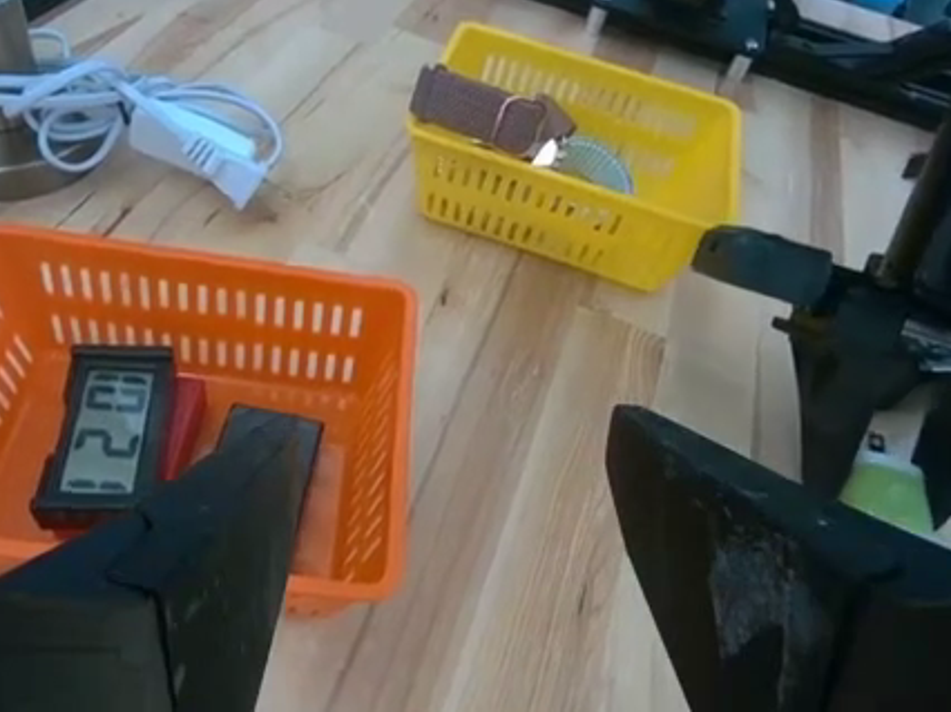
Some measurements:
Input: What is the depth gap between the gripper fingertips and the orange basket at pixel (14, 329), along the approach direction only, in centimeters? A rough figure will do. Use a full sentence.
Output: For the fingertips to be even with the orange basket at pixel (14, 329), the arm must advance 15 centimeters.
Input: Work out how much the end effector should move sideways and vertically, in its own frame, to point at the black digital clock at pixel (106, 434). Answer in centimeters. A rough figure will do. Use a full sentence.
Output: The sideways and vertical offset from the gripper's axis to the black digital clock at pixel (106, 434) is 10 centimeters left and 6 centimeters down.
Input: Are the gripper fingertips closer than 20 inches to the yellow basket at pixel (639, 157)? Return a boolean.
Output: true
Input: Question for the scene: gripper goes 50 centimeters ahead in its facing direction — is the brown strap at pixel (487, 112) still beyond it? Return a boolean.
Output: false
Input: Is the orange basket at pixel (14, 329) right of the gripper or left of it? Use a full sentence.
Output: To line up with the orange basket at pixel (14, 329), the gripper must shift left.
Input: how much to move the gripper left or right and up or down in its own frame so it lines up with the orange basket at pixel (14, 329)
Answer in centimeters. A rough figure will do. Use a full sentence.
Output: To center the orange basket at pixel (14, 329) on the tool axis, the gripper moves 15 centimeters left and 4 centimeters down.
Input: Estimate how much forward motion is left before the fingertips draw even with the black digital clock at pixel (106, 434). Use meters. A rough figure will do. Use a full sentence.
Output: Along the gripper's pointing direction, the black digital clock at pixel (106, 434) lies ahead of the fingertips by 0.11 meters.
